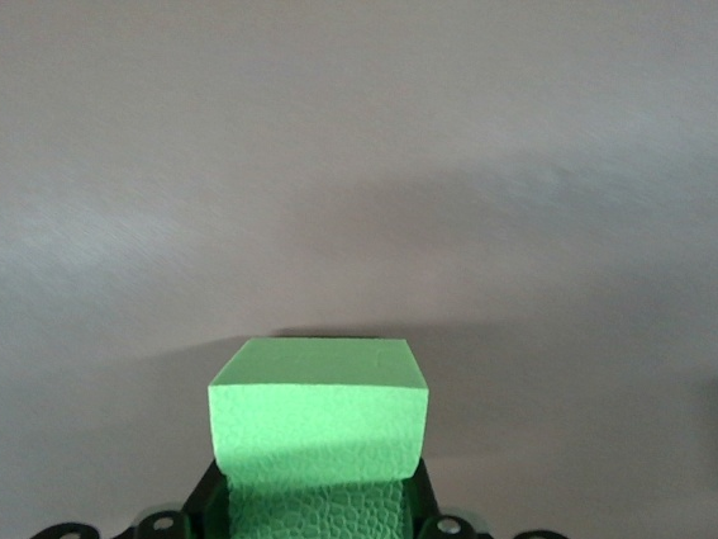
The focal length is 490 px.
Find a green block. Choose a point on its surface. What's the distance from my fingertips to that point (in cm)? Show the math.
Where the fingertips would meet: at (318, 495), depth ≈ 16.4 cm
Green block: at (318, 417), depth ≈ 13.4 cm
Forward = object depth - fingertip depth = 13.4 - 16.4 = -3.0 cm
Right of the fingertips ≈ 0.2 cm
Down from the fingertips ≈ -3.3 cm
Total distance = sqrt(forward^2 + right^2 + down^2) = sqrt((-3.0)^2 + 0.2^2 + (-3.3)^2) = 4.5 cm
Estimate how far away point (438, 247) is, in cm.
20.2
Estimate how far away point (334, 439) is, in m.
0.135
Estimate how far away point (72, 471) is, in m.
0.211
